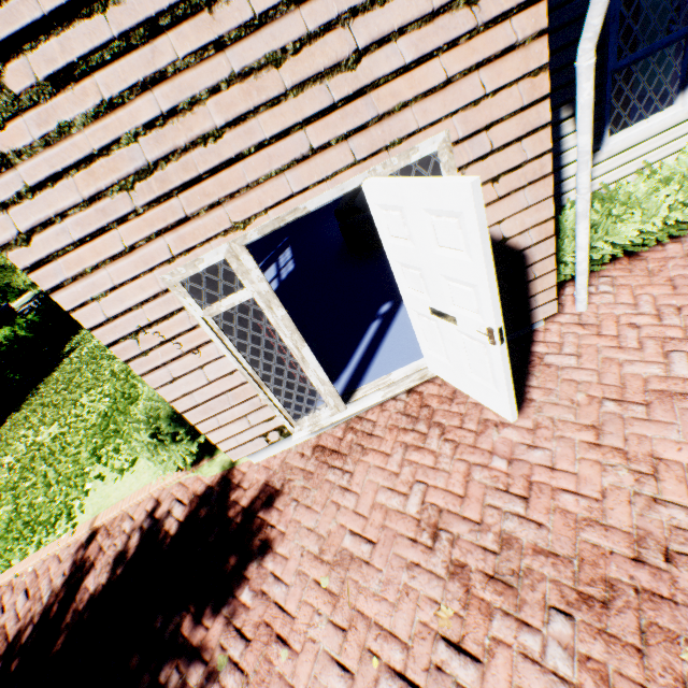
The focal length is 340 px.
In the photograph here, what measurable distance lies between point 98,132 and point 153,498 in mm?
4555

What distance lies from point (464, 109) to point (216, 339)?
2752 mm

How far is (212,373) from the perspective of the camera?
3396 millimetres

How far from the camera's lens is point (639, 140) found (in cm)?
413

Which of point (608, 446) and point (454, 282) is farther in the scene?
point (608, 446)

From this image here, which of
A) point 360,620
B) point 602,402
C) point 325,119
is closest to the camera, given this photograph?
point 325,119

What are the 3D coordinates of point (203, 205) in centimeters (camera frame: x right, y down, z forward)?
(-104, -103, 256)

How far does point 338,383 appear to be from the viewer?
14.6 ft

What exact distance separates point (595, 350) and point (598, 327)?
36 centimetres

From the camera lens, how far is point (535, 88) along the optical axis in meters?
2.56

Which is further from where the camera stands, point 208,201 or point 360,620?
point 360,620

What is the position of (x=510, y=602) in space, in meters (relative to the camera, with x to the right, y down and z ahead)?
(1.17, 1.82, 2.42)

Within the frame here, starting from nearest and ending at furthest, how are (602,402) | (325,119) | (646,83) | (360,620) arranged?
(325,119) < (360,620) < (602,402) < (646,83)

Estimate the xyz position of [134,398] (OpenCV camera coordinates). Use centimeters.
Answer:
(-377, 98, 621)

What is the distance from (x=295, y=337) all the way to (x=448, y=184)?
1934mm

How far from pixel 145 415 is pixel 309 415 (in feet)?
7.73

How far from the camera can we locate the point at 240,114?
90.4 inches

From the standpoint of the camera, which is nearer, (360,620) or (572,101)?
(360,620)

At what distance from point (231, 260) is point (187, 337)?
2.80ft

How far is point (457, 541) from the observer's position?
283 cm

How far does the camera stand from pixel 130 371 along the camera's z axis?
23.8 feet

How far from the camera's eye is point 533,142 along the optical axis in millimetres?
2779

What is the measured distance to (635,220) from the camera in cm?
394
